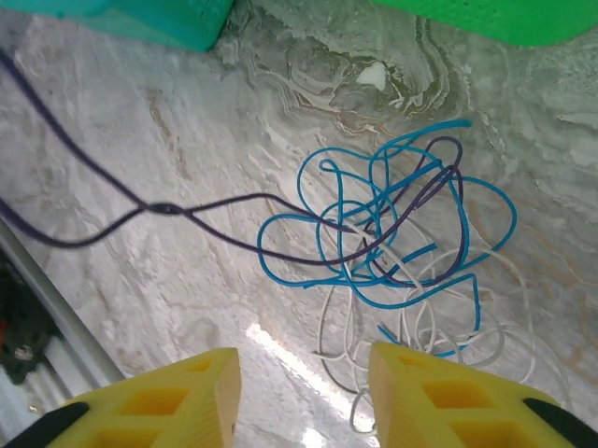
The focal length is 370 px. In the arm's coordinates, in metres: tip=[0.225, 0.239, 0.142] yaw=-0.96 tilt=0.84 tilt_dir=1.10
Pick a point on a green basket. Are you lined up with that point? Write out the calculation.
Green basket: pixel (519, 22)
Spot straight below the gripper: (410, 340)
Gap right in the image ≈ 0.074 m
Gap up in the image ≈ 0.145 m
Image right, in the arm's axes = (cos(yaw), sin(yaw)) = (cos(-0.96), sin(-0.96)) = (0.574, -0.819)
Image up, in the arm's axes = (-sin(yaw), cos(yaw)) = (0.819, 0.574)
Move = gap right × image right + gap up × image up = 0.074 × (0.574, -0.819) + 0.145 × (0.819, 0.574) = (0.161, 0.023) m
New position = tip + move = (0.225, 0.239) + (0.161, 0.023) = (0.386, 0.262) m
Distance to move = √(0.161² + 0.023²) = 0.163 m
Lined up (within 0.02 m)? 0.163 ≥ 0.02, so no
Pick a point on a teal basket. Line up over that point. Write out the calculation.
Teal basket: pixel (190, 23)
Spot straight below the gripper: (410, 340)
Gap right in the image ≈ -0.133 m
Gap up in the image ≈ 0.236 m
Image right, in the arm's axes = (cos(yaw), sin(yaw)) = (cos(-0.96), sin(-0.96)) = (0.574, -0.819)
Image up, in the arm's axes = (-sin(yaw), cos(yaw)) = (0.819, 0.574)
Move = gap right × image right + gap up × image up = -0.133 × (0.574, -0.819) + 0.236 × (0.819, 0.574) = (0.117, 0.244) m
New position = tip + move = (0.225, 0.239) + (0.117, 0.244) = (0.342, 0.483) m
Distance to move = √(0.117² + 0.244²) = 0.271 m
Lined up before the move (within 0.02 m)? 0.271 ≥ 0.02, so no
